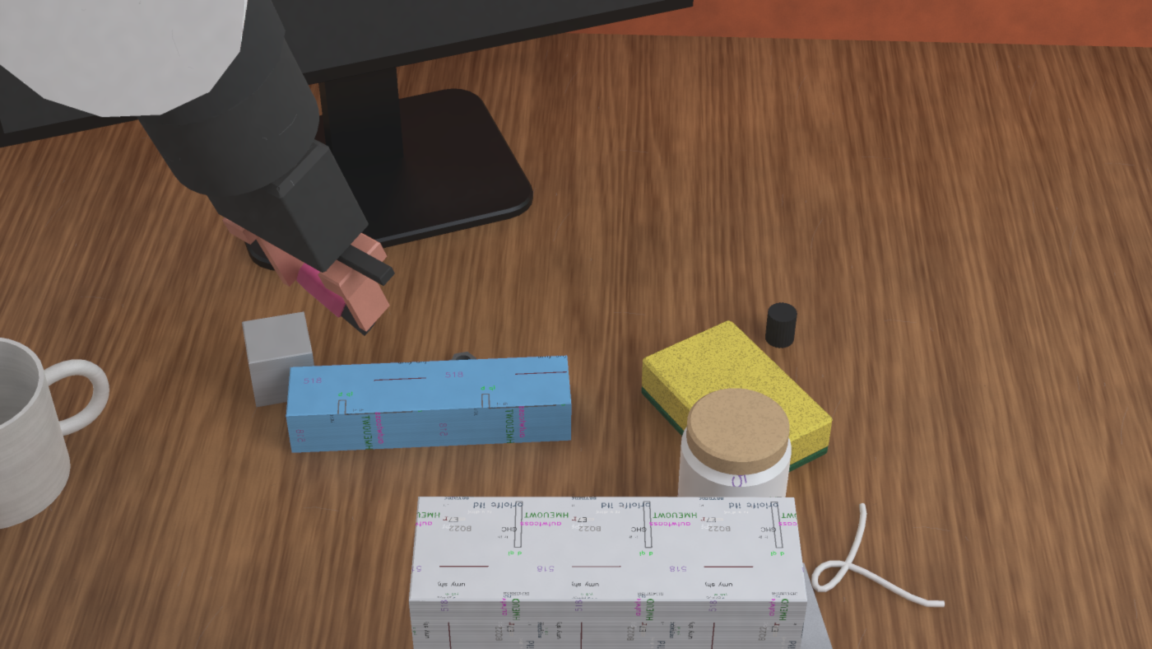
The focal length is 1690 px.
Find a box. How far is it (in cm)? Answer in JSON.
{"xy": [429, 403], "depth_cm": 108.2}
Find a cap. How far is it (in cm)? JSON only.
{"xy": [781, 324], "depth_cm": 115.8}
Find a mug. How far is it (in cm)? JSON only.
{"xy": [37, 429], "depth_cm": 102.9}
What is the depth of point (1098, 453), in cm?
110.0
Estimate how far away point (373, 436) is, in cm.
109.2
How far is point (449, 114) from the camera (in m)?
1.357
